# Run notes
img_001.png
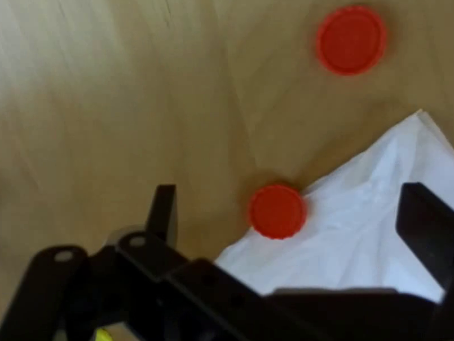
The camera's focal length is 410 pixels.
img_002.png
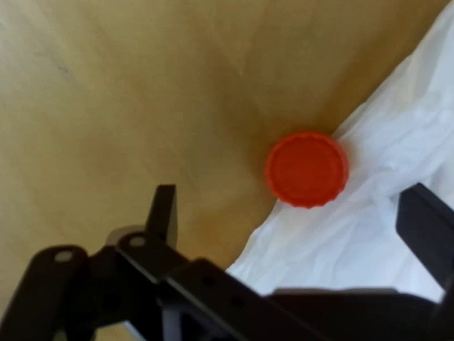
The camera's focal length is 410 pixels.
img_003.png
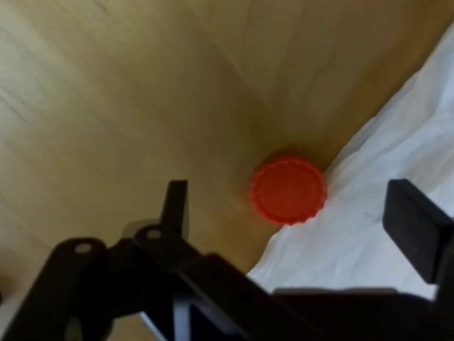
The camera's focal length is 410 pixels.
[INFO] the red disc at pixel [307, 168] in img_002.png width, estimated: 1.3 inches
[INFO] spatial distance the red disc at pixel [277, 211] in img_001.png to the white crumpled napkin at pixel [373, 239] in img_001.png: 2.4 inches
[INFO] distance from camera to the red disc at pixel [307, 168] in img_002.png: 6.4 inches
